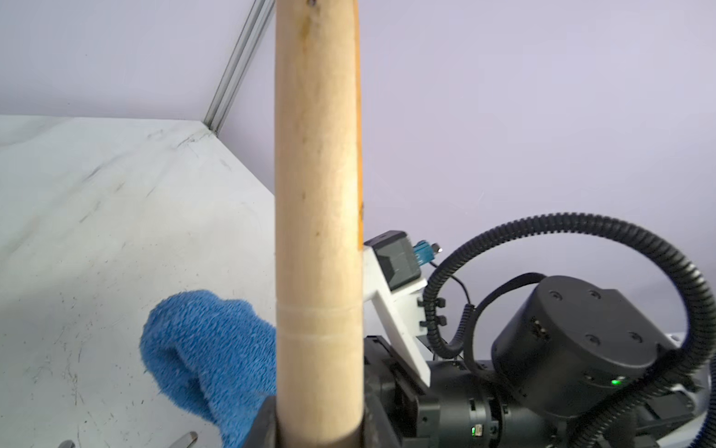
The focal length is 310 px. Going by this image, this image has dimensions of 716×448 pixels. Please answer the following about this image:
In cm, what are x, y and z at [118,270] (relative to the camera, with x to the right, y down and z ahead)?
(-27.7, 5.0, 32.7)

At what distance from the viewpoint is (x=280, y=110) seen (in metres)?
0.07

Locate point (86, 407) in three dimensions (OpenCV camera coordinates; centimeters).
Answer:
(-23.0, 14.5, 23.2)

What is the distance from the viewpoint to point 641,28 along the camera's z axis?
0.52 metres

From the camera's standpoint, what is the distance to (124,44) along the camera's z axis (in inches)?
18.15

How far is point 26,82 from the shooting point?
380 millimetres

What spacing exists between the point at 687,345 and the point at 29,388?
43.1 cm

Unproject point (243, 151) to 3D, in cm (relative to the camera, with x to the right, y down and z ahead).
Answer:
(-28.9, -16.9, 75.5)

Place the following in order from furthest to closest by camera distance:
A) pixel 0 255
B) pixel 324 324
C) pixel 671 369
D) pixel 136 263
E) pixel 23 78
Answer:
pixel 23 78, pixel 136 263, pixel 0 255, pixel 671 369, pixel 324 324

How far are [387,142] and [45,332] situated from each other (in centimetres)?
58.5

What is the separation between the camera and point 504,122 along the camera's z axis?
59.3 cm

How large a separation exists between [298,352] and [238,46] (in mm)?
756

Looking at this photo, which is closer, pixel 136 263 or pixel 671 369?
pixel 671 369

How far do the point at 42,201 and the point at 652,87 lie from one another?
0.85 meters

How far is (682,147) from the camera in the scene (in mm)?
543

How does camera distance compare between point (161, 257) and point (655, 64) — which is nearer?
point (161, 257)

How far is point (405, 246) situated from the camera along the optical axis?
0.20 meters

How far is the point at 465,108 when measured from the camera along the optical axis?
60.3 cm

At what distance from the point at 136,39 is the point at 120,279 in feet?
1.25

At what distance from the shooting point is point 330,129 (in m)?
0.07

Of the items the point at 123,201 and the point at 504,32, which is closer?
the point at 123,201

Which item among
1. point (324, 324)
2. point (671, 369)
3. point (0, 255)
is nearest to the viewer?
point (324, 324)

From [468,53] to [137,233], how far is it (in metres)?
0.60
